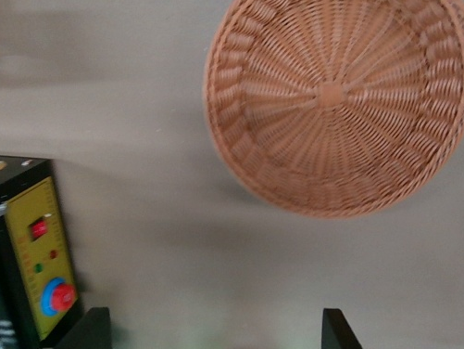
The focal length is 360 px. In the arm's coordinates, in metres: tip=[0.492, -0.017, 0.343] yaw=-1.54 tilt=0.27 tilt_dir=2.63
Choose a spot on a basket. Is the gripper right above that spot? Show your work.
Basket: pixel (342, 91)
Going straight down, the gripper lands at: (271, 139)
Error right in the image ≈ 0.083 m
Error up in the image ≈ 0.061 m
Image right, in the arm's axes = (cos(yaw), sin(yaw)) = (cos(-1.54), sin(-1.54)) = (0.031, -1.000)
Image up, in the arm's axes = (-sin(yaw), cos(yaw)) = (1.000, 0.031)
Move = error right × image right + error up × image up = 0.083 × (0.031, -1.000) + 0.061 × (1.000, 0.031) = (0.064, -0.081) m
Target = tip + move = (0.492, -0.017) + (0.064, -0.081) = (0.556, -0.098) m
Distance to move = √(0.064² + (-0.081)²) = 0.103 m
Lined up (within 0.02 m)? 0.103 ≥ 0.02, so no
